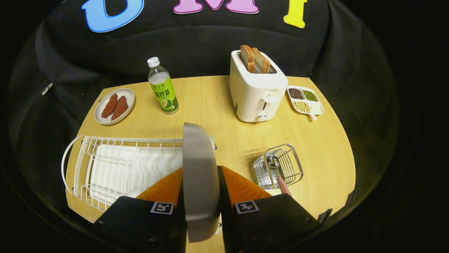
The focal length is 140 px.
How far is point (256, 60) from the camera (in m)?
0.346
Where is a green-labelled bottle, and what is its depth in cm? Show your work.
Location: (163, 86)
Edges: (152, 89), (172, 81)
Span in pixels = sqrt((172 - 152)^2 + (89 - 81)^2) = 22 px
True span: about 5.8 cm
Depth = focal length * true span / span in pixels = 140 * 5.8 / 22 = 36.9 cm
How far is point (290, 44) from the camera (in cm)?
51.7
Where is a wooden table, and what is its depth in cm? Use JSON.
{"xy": [209, 105], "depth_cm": 46.1}
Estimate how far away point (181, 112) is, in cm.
44.7
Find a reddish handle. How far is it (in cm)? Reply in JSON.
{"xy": [282, 183], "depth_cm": 17.7}
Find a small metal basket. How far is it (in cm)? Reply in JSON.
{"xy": [279, 166], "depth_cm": 28.0}
